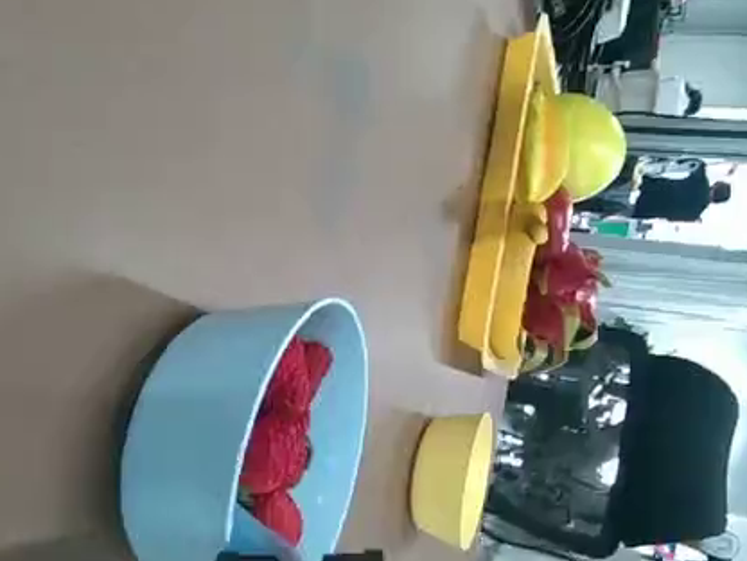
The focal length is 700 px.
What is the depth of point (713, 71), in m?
5.694
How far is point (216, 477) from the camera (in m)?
0.184
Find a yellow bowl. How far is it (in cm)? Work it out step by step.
Pixel: (456, 445)
Edge pixels: (439, 538), (460, 415)
Size in the image = √((460 - 439)² + (538 - 415)²) = 125 px
Real size ≈ 10.1 cm
Depth = focal length × real size / size in the image = 700 × 10.1 / 125 = 56.6 cm
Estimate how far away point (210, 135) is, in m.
0.240
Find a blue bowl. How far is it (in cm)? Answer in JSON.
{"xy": [198, 405], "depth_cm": 19.5}
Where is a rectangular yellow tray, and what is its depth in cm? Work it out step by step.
Pixel: (528, 62)
Edge pixels: (486, 370), (531, 33)
Size in the image = √((531 - 486)² + (370 - 33)²) = 340 px
Real size ≈ 30.8 cm
Depth = focal length × real size / size in the image = 700 × 30.8 / 340 = 63.4 cm
